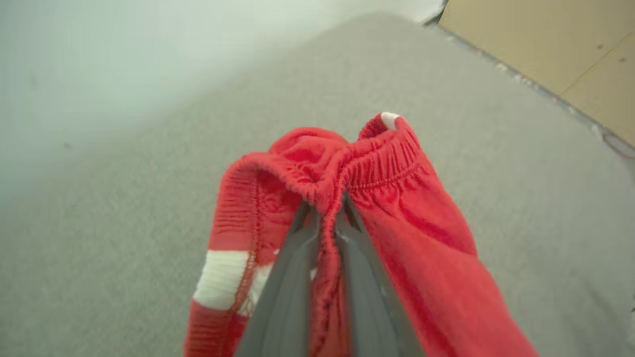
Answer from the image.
Q: Which is nearer to us in this shot, pixel (177,337) or pixel (168,92)?
A: pixel (177,337)
Q: Which is nearer to us in this shot, pixel (557,154) or pixel (82,312)?
A: pixel (82,312)
Q: Which is nearer to us in this shot, pixel (440,108) or pixel (167,132)?
A: pixel (167,132)
